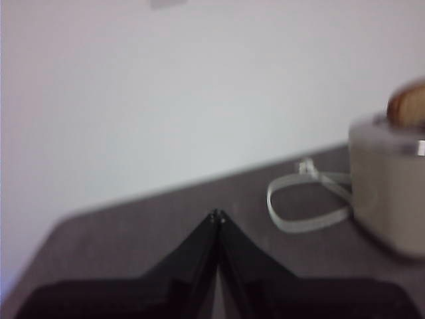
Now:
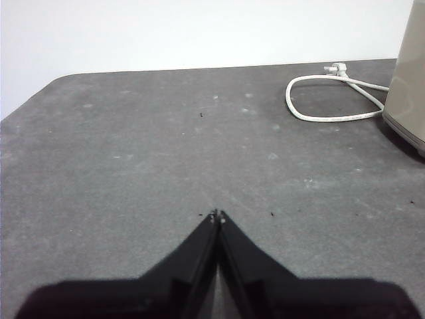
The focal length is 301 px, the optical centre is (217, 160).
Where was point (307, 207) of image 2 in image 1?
out of view
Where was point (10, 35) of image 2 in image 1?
[12, 191]
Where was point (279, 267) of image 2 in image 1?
on the gripper
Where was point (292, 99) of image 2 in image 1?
[273, 205]
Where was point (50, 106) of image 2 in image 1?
[57, 257]
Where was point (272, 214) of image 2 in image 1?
out of view
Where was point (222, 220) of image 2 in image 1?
on the gripper
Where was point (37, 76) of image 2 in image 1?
[39, 220]
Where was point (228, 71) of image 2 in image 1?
[213, 182]
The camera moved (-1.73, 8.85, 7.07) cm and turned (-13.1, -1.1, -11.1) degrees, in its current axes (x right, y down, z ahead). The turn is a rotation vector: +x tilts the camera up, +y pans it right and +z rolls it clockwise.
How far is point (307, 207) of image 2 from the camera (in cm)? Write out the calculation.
Match in image 1: out of view, so can't triangulate
Depth by eye ≈ 31.3 cm
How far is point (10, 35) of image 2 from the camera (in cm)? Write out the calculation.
Match in image 1: (12, 191)
Lens distortion: small
Corrected for the turn = (12, 191) rotated by (13.1, 1.1, 11.1) degrees = (21, 82)
Shift in y = 82 - 35 = 47 px
Pixels from centre = 82 - 160 = -78 px
Depth = (focal length × move down - pixels from centre × move ahead) / shift = (301 × 8.85 - (-78) × 7.07) / 47 = (2663.85 - (-551.46)) / 47 = 3215.31 / 47 = 68.4 cm
